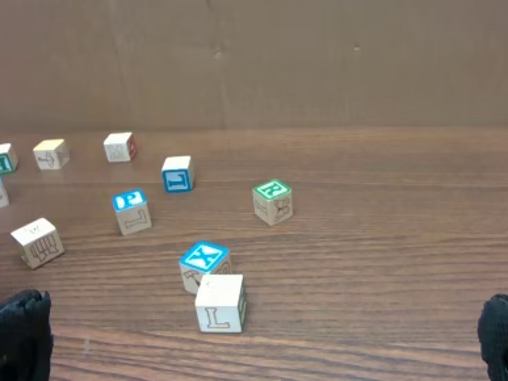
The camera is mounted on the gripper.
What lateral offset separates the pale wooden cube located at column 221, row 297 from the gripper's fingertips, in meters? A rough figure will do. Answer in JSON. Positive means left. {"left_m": 0.04}
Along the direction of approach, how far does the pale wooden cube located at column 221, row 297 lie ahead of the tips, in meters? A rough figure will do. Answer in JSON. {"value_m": 0.16}
